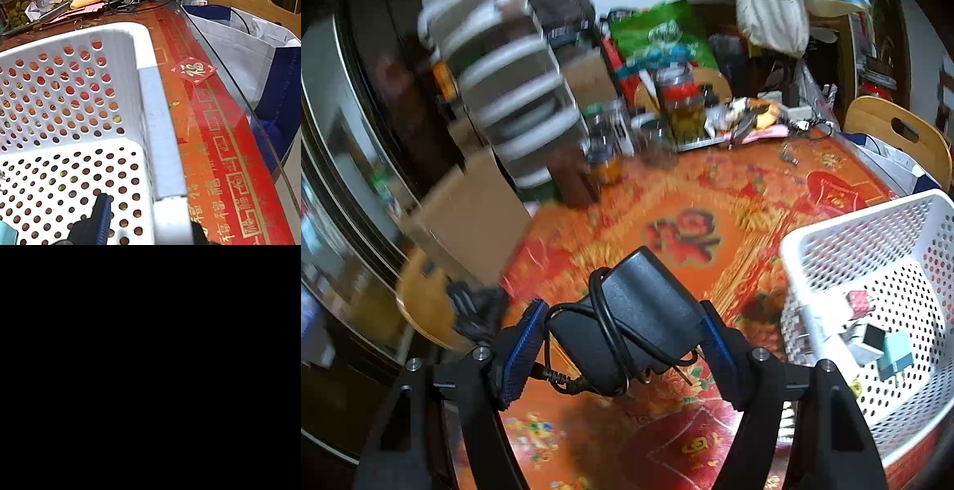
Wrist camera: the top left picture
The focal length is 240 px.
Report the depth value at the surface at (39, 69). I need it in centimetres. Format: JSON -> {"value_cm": 17.2}
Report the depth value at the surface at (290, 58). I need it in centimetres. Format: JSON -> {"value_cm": 39.5}
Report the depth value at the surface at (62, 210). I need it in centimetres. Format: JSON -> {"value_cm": 18.2}
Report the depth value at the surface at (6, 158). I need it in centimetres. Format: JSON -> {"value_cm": 22.3}
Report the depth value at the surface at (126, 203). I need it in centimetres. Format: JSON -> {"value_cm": 18.3}
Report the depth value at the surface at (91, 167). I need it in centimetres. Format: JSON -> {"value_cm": 20.8}
